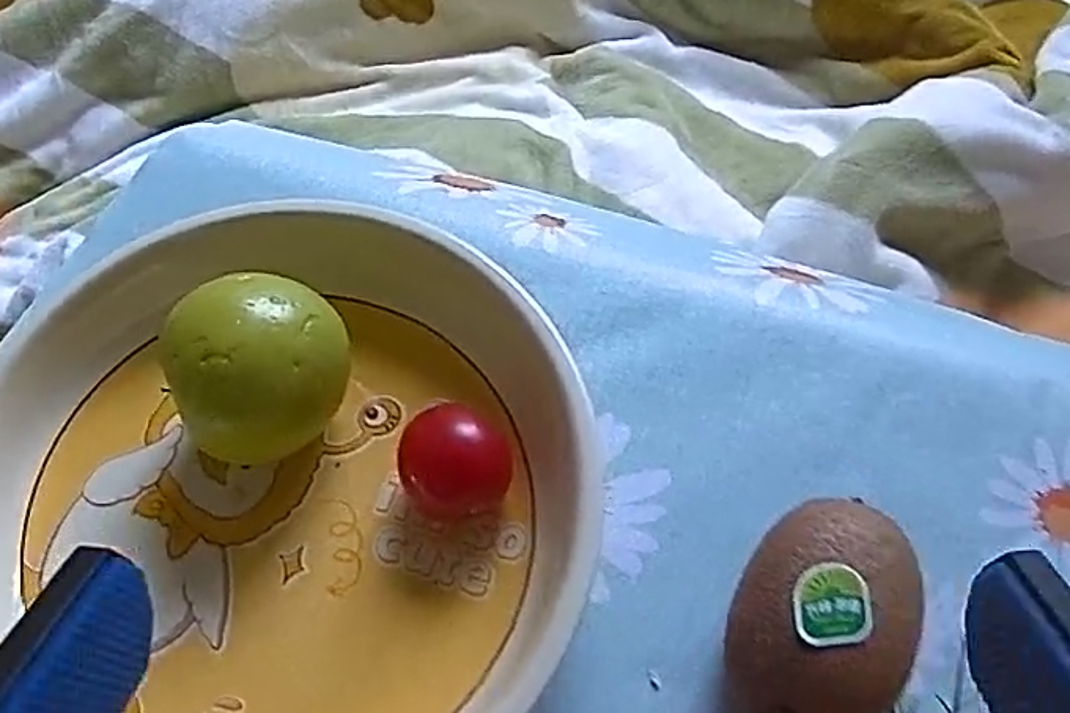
Query: How far is the small red fruit at (x=458, y=465) to the cream plate at (x=345, y=657)?
Result: Straight line: 62 mm.
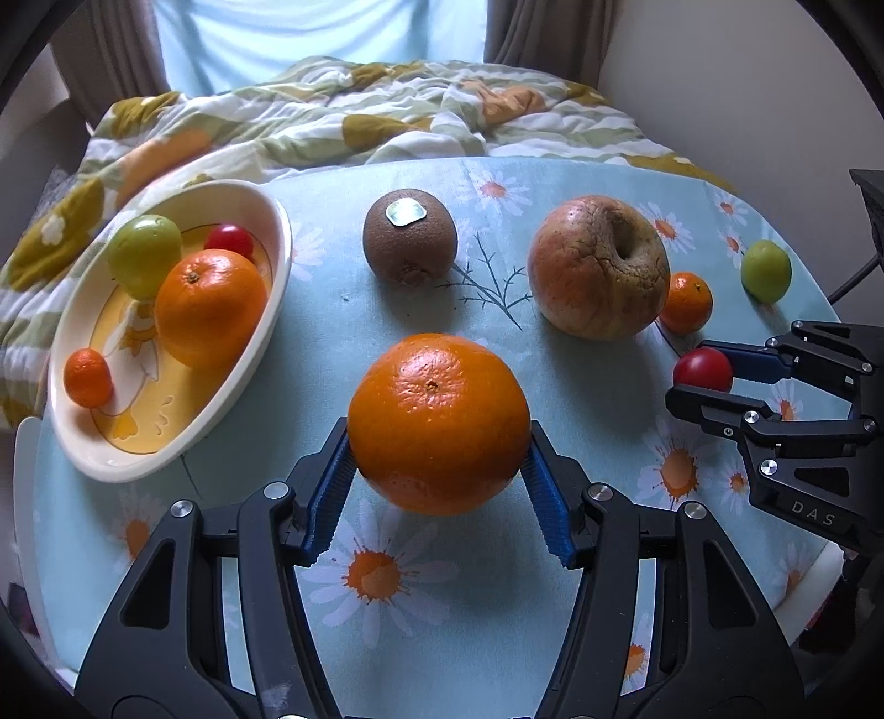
Query: How far is the cherry tomato at (x=707, y=368) to the large round orange at (x=437, y=420)?
Result: Straight line: 137 mm.
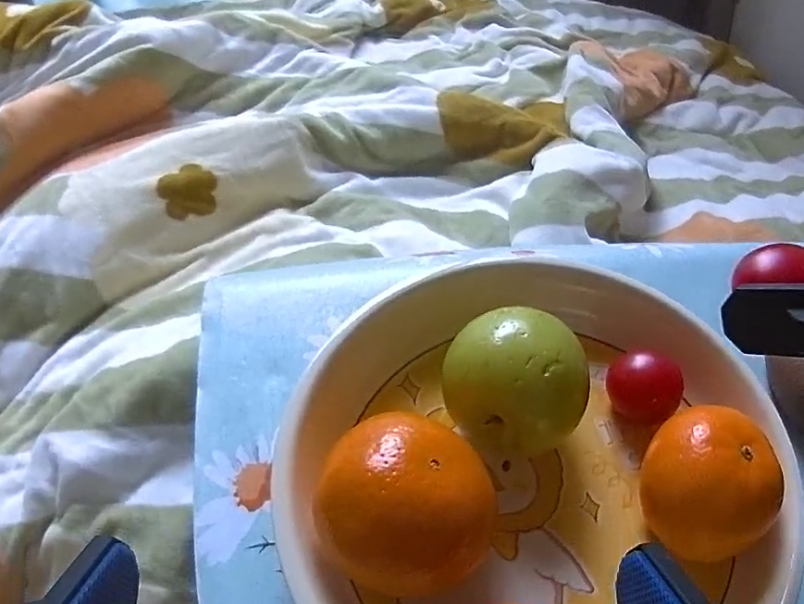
Query: How far is the large round orange at (x=407, y=500) to the cherry tomato at (x=643, y=383)?
Result: Straight line: 115 mm.
